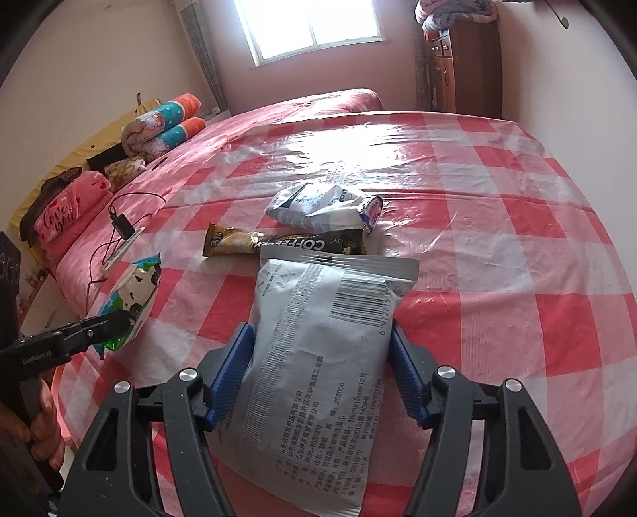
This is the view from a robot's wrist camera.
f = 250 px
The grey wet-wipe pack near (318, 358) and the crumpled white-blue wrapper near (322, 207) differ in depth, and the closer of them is the grey wet-wipe pack.
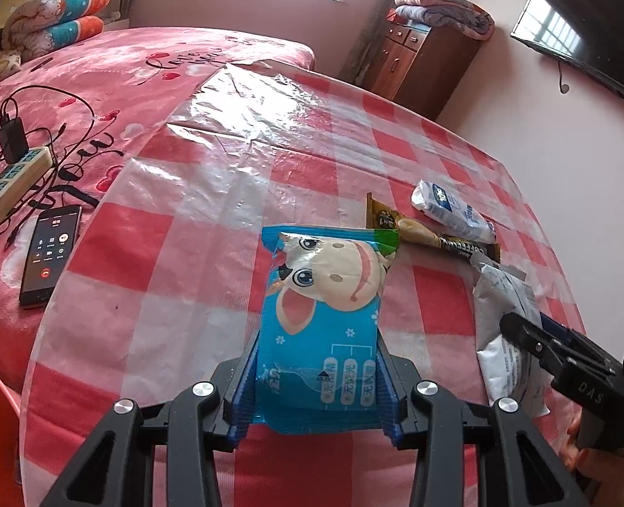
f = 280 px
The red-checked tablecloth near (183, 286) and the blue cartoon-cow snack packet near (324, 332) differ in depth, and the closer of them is the blue cartoon-cow snack packet.
